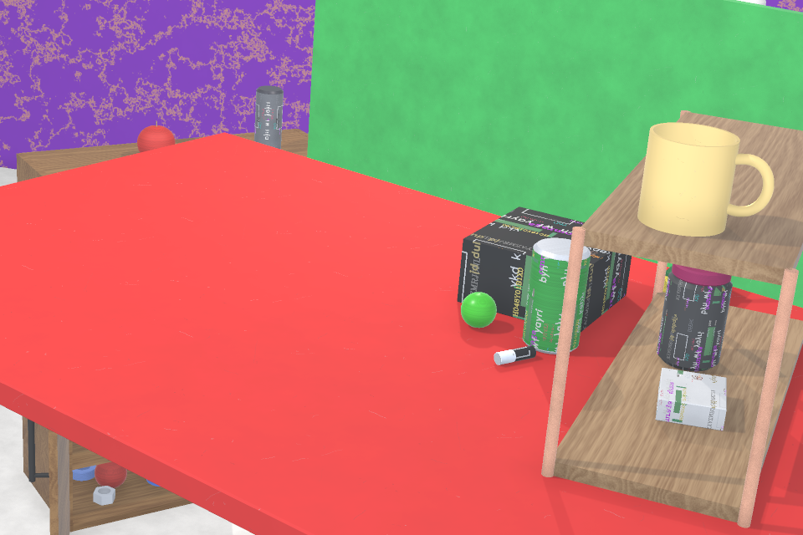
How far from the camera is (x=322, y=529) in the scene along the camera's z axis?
1225mm

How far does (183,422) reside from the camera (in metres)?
1.390

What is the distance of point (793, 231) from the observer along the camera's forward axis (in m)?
1.298

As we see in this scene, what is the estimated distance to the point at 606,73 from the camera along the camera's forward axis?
2.171 m

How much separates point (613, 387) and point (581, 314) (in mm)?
132

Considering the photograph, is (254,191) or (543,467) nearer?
(543,467)

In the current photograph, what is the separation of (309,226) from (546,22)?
0.550 metres

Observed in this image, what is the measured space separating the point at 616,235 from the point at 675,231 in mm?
57

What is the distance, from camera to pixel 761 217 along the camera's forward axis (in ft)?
4.366

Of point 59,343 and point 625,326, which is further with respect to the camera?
point 625,326

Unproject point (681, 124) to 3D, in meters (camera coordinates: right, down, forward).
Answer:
(0.261, -0.133, 1.306)

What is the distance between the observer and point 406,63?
7.880 feet

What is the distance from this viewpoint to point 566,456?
1352mm

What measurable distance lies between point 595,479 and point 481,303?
0.365m

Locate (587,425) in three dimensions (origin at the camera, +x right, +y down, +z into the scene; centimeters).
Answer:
(18.9, 16.1, 141.8)

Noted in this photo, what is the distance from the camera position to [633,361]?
157.6 centimetres

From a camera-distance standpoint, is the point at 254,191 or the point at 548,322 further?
the point at 254,191
